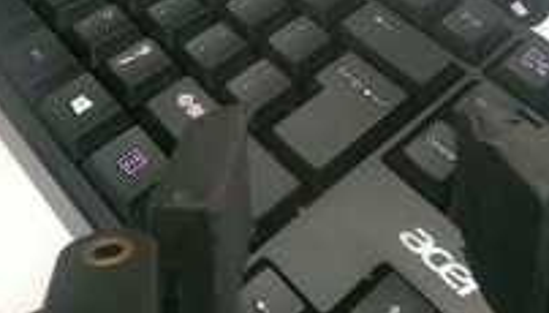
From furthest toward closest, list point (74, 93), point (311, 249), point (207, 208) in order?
point (74, 93)
point (311, 249)
point (207, 208)

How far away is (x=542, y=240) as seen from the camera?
0.071 m

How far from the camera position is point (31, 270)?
0.496 feet

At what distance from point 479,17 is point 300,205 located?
0.253 feet

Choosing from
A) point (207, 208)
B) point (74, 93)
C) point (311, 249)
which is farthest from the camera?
point (74, 93)

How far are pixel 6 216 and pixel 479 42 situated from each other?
13.6 cm

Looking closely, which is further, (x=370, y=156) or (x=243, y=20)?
(x=243, y=20)

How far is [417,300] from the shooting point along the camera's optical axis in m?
0.123

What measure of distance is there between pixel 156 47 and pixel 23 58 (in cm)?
3.7

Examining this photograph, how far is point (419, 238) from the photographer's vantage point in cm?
13.4

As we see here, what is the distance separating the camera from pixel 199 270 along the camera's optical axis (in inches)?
2.92

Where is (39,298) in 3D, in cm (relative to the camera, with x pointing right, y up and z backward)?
(-5.6, -3.4, -14.7)

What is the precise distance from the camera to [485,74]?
159mm

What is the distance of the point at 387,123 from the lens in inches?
5.85

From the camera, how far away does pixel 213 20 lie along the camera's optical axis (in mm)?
172

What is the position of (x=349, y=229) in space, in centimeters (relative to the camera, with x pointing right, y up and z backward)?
(1.7, -1.7, -13.6)

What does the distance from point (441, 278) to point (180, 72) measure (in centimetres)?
8.8

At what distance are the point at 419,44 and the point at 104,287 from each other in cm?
12.0

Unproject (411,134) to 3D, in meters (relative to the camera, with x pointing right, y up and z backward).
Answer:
(0.035, 0.006, -0.147)

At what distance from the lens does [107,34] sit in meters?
0.167

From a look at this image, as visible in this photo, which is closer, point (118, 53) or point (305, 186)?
point (305, 186)

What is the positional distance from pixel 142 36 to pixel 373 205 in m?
0.082

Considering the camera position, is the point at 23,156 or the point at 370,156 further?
the point at 23,156
